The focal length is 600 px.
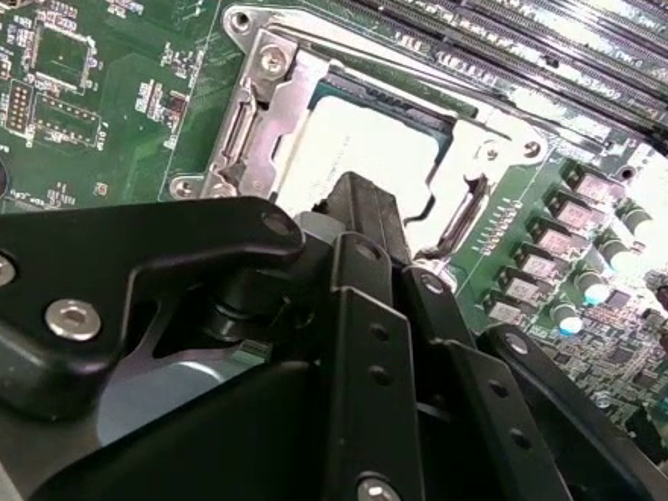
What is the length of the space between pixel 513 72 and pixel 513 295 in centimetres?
7.5

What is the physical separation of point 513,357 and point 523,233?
91 millimetres

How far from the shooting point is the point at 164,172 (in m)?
0.193

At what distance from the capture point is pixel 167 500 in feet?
0.205

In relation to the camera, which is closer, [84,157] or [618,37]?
[618,37]

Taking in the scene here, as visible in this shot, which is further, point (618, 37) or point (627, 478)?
point (618, 37)

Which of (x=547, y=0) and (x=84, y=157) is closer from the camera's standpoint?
(x=547, y=0)

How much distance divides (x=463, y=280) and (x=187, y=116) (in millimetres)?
108

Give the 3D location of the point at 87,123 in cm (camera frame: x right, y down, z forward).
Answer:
(-7.7, -4.0, 18.5)

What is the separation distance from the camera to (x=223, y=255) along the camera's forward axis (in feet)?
0.333

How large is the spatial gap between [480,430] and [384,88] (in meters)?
0.115

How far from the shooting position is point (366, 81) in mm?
173

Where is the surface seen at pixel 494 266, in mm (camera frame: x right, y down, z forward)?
(55, 6, 209)

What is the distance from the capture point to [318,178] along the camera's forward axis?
7.25 inches

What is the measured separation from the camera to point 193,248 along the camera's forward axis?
0.318ft

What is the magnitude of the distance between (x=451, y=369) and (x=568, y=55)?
11.2 cm

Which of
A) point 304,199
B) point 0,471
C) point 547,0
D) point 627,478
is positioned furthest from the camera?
point 304,199

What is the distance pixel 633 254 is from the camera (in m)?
0.196

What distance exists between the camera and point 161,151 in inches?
7.44

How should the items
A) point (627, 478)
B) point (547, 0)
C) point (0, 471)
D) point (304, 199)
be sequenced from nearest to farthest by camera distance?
point (0, 471) < point (627, 478) < point (547, 0) < point (304, 199)

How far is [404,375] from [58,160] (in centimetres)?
15.1

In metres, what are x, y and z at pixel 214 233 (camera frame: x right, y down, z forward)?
(-0.021, -0.003, 0.103)

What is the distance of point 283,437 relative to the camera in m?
0.077
